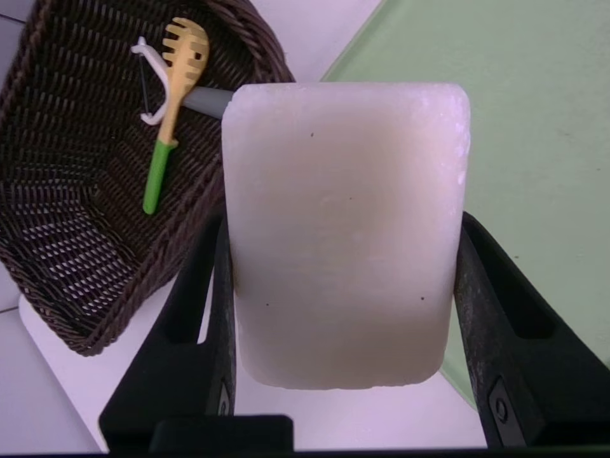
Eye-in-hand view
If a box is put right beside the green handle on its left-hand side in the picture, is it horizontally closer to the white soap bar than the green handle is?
no
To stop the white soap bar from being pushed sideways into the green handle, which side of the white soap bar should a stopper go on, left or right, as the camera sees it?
left
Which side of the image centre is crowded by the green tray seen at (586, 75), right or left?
right
